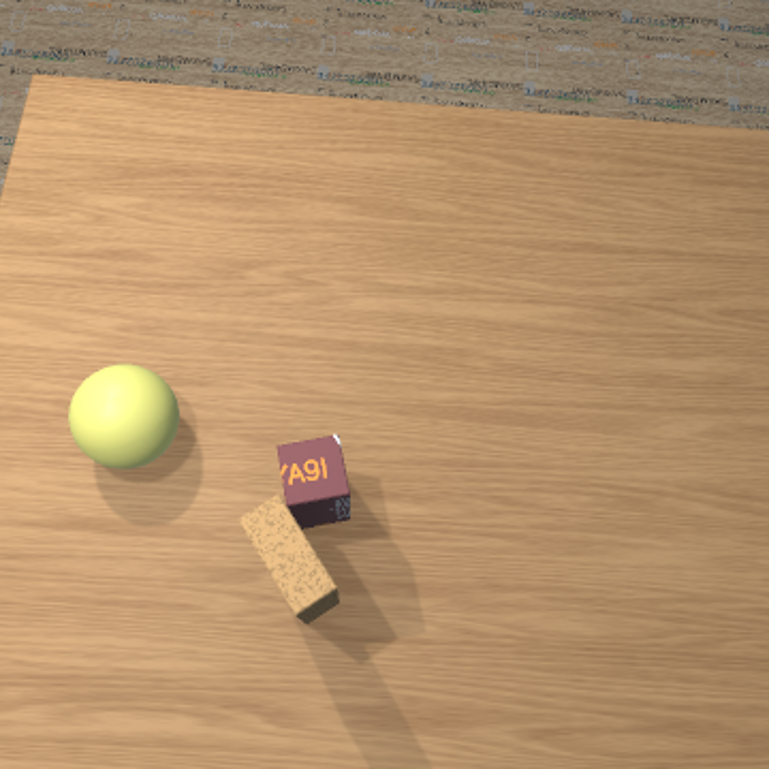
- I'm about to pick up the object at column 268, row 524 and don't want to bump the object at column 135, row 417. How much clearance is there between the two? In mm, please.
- 83 mm
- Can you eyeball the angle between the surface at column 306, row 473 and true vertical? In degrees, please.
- 90°
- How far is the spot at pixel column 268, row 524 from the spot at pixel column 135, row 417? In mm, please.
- 124 mm
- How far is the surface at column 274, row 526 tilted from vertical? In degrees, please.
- 90°
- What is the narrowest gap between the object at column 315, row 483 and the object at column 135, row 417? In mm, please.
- 73 mm
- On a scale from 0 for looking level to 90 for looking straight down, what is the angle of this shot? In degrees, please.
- 70°
